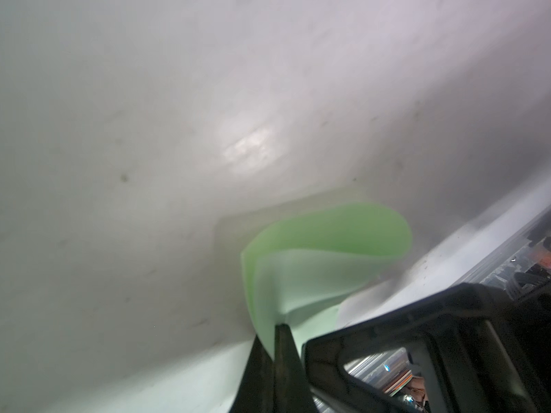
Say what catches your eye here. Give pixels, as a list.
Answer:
- paper (325, 229)

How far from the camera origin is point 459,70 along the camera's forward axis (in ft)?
0.197

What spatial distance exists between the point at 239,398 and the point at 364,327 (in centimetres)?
7.6

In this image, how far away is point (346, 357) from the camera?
0.107 m

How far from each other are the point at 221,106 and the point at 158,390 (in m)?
0.100

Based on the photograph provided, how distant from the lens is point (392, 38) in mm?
46

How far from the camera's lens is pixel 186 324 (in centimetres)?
7.3

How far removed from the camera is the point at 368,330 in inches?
4.44

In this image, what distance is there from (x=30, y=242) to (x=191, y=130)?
3.2 cm

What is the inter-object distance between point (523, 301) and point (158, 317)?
15.1cm

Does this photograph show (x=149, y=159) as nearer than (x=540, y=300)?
Yes

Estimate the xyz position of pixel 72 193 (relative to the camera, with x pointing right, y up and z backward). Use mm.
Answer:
(-33, 2, -38)

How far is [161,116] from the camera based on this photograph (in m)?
0.037

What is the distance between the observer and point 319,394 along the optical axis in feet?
0.333

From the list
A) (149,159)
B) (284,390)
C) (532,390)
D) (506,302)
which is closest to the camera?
(149,159)

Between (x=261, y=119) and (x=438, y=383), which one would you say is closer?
(x=261, y=119)

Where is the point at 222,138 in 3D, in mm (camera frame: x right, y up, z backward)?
(-10, 12, -43)

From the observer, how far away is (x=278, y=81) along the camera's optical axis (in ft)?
0.136
